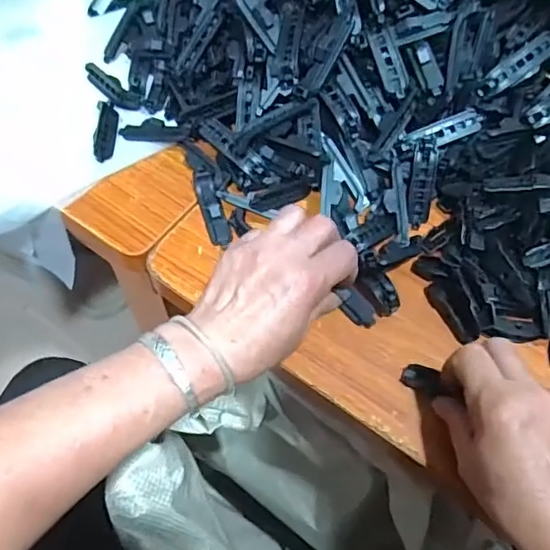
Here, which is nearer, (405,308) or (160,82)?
(405,308)

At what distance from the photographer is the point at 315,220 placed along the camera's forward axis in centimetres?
38.2

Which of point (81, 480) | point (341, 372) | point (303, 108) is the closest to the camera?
point (81, 480)

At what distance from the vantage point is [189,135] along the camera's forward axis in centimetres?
47.2

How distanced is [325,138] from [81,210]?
0.704 feet

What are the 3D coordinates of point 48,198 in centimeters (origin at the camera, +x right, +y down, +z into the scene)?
(-20.2, -6.8, 48.2)

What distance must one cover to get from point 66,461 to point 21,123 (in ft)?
1.093

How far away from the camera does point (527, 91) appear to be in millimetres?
461

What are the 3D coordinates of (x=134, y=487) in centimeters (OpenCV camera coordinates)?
(-12.0, 18.1, 46.3)

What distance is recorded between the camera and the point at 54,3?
54.2 cm

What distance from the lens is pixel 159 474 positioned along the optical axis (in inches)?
18.80

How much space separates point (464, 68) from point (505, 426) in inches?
11.01

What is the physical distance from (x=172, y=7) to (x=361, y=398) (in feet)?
1.295

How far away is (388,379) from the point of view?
40.1cm

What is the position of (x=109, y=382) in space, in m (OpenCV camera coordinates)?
(-0.095, 0.062, 0.311)

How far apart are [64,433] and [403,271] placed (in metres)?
0.280

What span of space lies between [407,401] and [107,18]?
0.471 meters

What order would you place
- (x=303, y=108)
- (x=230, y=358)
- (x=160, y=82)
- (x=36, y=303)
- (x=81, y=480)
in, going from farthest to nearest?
1. (x=36, y=303)
2. (x=160, y=82)
3. (x=303, y=108)
4. (x=230, y=358)
5. (x=81, y=480)

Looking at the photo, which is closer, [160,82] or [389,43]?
[389,43]

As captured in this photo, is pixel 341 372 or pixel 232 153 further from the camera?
pixel 232 153

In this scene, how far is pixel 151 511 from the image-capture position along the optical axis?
46.6 centimetres

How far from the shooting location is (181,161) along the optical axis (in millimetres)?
487

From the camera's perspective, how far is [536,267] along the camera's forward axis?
1.338 feet
